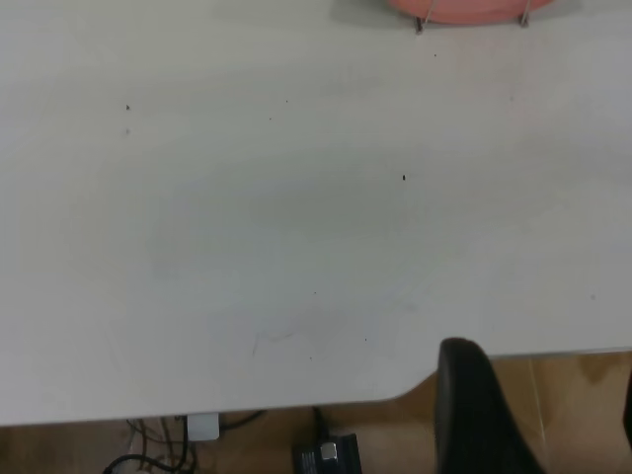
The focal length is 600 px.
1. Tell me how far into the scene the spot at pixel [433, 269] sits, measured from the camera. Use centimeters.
I'd estimate 42.2 cm.
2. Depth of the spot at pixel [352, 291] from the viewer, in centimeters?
It's roughly 41.7 cm from the lens.
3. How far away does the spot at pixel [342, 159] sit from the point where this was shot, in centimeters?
Close to 44.7 cm.
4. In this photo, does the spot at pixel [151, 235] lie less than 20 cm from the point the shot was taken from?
no
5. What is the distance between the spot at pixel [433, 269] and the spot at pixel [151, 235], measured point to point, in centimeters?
Best guess: 20.0 cm.
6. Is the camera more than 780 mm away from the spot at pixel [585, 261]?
no
